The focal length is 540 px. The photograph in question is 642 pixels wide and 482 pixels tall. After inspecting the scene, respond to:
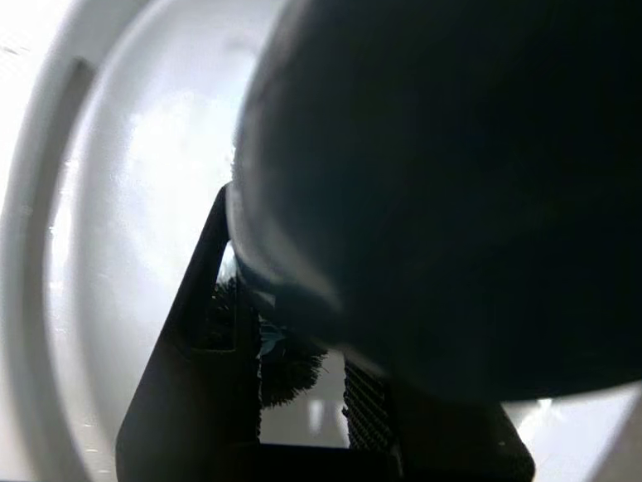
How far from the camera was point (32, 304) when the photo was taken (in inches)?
10.89

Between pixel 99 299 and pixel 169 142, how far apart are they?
12.3cm

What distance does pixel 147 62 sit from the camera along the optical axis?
330 millimetres

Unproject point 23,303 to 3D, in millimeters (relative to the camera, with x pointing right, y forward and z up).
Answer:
(-157, 264, -33)

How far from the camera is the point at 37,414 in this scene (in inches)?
9.95

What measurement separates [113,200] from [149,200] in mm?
31

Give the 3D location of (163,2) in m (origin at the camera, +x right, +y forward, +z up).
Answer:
(-0.097, 0.312, 0.147)

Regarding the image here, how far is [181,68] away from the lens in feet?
1.164

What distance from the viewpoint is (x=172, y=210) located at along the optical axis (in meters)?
0.388

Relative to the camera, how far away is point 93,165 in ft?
1.061

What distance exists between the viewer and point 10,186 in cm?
24.4

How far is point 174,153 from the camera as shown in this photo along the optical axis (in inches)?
15.00

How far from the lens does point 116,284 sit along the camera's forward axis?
346 mm

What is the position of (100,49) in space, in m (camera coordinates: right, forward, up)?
(-0.129, 0.293, 0.112)

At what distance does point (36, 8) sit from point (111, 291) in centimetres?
17.8
